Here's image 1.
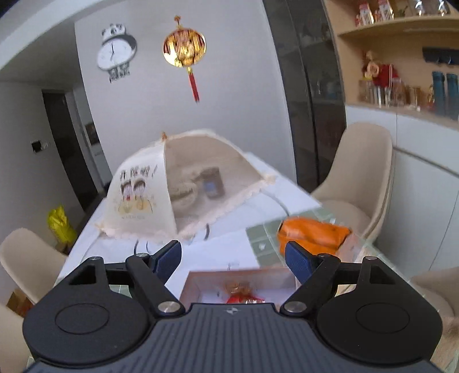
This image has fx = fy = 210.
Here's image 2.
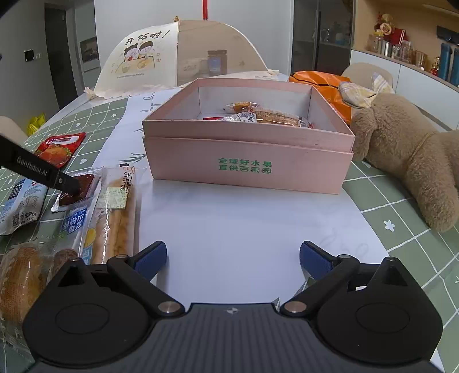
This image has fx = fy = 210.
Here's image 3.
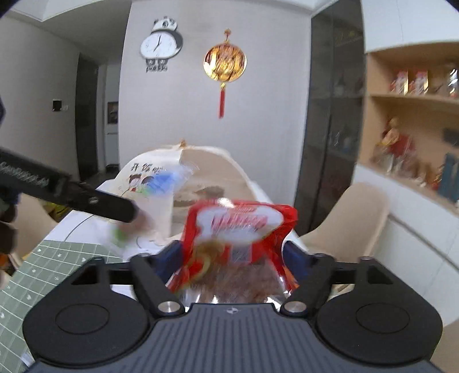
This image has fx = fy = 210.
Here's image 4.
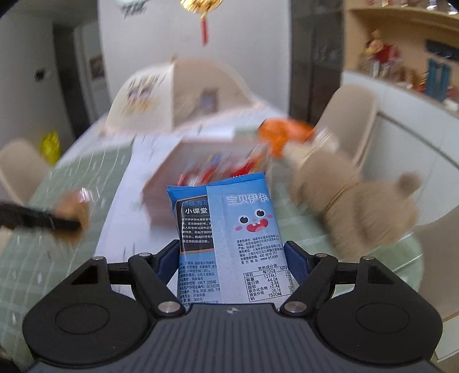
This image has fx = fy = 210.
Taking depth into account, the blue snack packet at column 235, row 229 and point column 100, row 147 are 0.74 m apart.
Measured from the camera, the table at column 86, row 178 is 0.50 m away.
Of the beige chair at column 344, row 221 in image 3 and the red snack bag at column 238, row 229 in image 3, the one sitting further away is the beige chair.
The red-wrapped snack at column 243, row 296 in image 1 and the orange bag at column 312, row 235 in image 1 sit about 0.18 m from each other.
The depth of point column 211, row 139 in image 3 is 1.95 m.
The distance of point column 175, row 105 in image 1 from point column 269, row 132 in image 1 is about 0.93 m.
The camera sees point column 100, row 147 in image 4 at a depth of 0.66 m.
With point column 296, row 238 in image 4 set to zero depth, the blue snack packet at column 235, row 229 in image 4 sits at -0.19 m.
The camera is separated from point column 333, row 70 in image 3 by 1.41 m.
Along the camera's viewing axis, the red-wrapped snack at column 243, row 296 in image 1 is 0.37 m out.
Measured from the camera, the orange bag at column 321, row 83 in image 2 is 0.36 m away.
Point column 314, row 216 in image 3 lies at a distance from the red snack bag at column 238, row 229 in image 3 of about 1.86 m.
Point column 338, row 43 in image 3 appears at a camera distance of 1.27 m.
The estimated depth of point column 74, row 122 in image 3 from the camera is 2.50 m.
